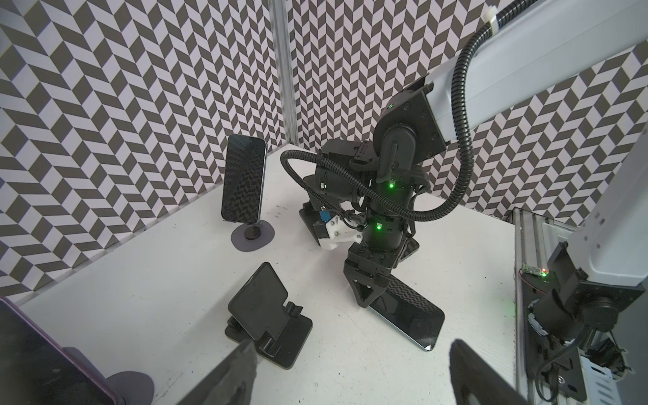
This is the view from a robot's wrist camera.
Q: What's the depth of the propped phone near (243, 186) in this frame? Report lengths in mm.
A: 411 millimeters
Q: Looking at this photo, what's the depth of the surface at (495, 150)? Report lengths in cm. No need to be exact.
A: 55 centimeters
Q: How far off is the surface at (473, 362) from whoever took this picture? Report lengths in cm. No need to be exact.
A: 7 centimeters
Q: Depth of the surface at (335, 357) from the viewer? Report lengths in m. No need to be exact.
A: 0.33 meters
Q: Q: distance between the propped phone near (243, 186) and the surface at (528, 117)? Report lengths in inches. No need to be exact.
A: 24 inches
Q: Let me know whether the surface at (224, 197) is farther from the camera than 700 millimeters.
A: No
